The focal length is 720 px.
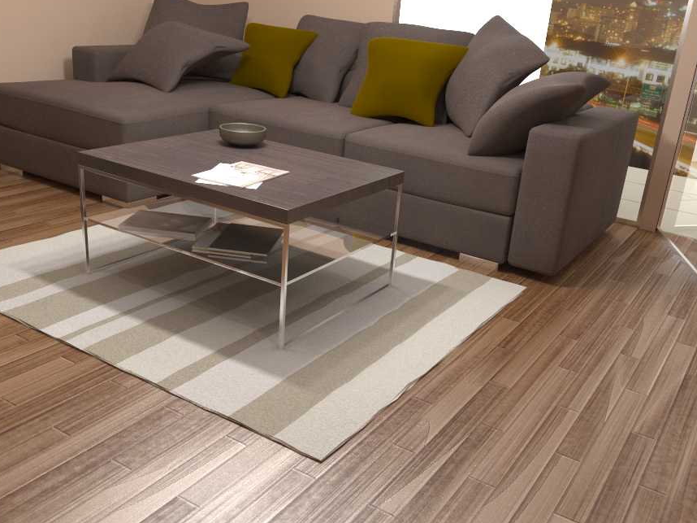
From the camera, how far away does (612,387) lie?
8.73ft

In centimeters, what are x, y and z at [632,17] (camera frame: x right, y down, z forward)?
(174, -149, 440)

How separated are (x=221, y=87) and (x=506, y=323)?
9.18ft

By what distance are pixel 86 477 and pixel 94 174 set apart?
2596 mm

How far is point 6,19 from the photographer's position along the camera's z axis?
480 centimetres

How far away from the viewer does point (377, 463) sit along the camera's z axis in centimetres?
213

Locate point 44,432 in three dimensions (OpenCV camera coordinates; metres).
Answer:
(-0.90, 0.51, 2.15)

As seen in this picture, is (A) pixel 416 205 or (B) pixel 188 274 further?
(A) pixel 416 205

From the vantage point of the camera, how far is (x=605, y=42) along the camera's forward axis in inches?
178

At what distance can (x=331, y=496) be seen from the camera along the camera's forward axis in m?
1.97

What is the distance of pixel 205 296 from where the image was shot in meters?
3.13

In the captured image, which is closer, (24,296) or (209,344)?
(209,344)

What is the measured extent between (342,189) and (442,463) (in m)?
1.17

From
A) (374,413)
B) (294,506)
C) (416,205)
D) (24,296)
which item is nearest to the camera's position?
(294,506)

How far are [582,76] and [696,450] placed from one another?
6.73ft

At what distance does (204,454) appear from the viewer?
211cm

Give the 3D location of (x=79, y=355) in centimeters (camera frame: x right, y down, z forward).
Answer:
(-96, 33, 260)

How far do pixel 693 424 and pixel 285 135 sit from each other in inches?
105

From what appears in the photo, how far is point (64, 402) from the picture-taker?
2.31 meters

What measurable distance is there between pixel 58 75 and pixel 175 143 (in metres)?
2.39

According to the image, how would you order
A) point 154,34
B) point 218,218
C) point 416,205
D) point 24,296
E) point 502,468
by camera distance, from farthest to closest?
point 154,34, point 416,205, point 218,218, point 24,296, point 502,468

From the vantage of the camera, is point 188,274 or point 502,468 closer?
point 502,468

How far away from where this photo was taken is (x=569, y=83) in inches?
139
